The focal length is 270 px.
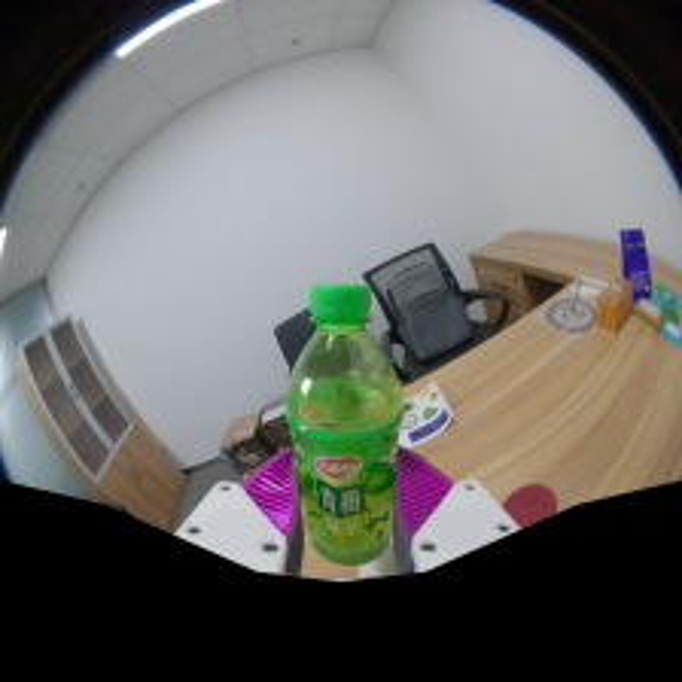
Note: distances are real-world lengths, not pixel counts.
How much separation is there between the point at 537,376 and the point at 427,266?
839mm

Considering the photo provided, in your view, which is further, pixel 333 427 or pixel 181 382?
pixel 181 382

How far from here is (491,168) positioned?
3.752 ft

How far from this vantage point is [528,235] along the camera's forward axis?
109.1 centimetres

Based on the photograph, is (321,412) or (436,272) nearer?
(321,412)

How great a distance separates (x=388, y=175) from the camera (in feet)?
4.51

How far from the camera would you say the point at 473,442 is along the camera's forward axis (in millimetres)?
386

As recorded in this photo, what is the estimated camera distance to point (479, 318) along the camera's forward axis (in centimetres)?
170.1

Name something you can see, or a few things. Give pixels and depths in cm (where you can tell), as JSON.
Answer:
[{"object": "smooth light wood-grain table", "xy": [549, 382], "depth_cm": 38.5}, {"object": "green plastic bottle", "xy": [345, 433], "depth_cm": 9.0}, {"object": "black mesh-backed office chair", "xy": [436, 309]}]

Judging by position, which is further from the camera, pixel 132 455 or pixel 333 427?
pixel 132 455

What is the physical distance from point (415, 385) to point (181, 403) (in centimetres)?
187.2

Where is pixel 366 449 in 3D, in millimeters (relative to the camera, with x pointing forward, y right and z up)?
(92, 9, -40)

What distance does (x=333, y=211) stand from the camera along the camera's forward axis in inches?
56.45

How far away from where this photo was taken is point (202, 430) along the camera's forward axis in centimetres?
185.2

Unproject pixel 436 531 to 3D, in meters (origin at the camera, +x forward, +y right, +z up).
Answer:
(0.062, 0.029, -0.060)

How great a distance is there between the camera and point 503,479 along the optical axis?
0.29 metres

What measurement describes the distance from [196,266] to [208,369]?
712 millimetres

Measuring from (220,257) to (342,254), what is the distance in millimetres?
746
